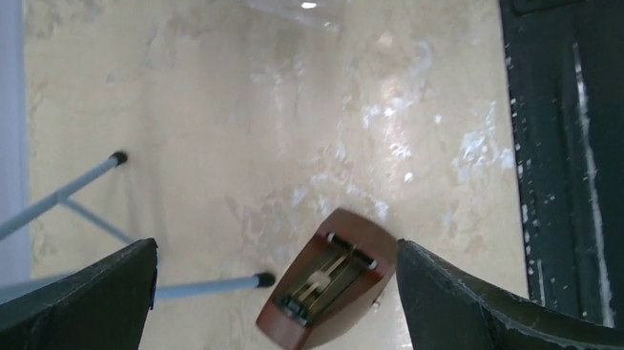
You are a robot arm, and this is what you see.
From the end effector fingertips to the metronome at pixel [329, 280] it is 7.8 inches.
